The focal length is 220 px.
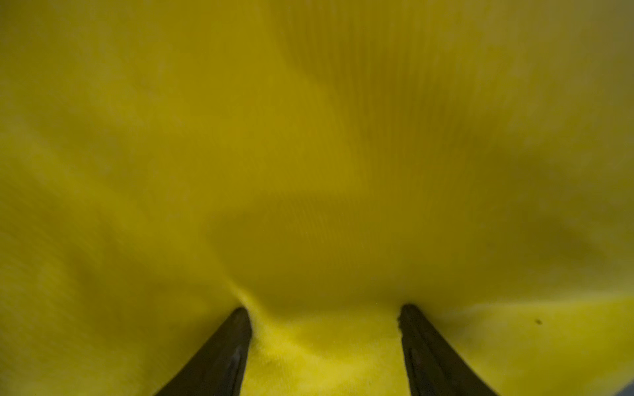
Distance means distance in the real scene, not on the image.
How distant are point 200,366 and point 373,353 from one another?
0.071m

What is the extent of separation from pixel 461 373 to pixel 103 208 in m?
0.124

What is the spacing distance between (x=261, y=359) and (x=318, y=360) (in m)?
0.025

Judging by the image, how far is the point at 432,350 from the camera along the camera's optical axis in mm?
70

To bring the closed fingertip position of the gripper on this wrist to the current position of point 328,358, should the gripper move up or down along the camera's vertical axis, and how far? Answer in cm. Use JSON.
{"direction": "down", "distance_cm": 1.8}

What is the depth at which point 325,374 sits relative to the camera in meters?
0.100

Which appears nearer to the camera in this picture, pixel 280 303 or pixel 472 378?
pixel 472 378

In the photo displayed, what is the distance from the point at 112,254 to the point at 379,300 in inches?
4.16

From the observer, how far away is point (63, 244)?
7.6cm

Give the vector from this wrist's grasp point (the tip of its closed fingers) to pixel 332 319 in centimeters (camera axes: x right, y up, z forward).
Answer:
(0.6, 0.0, 0.2)

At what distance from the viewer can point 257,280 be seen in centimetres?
9.1

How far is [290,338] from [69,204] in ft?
0.306

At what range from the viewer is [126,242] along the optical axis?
0.268 feet

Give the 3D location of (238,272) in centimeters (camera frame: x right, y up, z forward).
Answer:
(-3.3, -3.0, 9.1)

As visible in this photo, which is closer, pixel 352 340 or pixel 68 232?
pixel 68 232

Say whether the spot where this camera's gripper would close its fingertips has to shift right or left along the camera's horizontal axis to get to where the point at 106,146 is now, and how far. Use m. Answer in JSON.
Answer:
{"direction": "left", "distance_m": 0.071}

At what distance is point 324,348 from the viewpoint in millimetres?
98

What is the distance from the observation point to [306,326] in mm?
97

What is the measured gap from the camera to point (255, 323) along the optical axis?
9.5cm

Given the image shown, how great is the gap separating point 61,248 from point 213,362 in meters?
0.065

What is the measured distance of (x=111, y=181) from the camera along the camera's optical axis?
7.7 centimetres

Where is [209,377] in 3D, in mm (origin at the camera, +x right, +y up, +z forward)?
(-31, -48, 63)

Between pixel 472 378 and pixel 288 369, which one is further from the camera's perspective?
pixel 288 369

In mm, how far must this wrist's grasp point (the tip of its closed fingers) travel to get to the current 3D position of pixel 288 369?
26

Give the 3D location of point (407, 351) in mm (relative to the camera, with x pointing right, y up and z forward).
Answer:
(35, -58, 88)
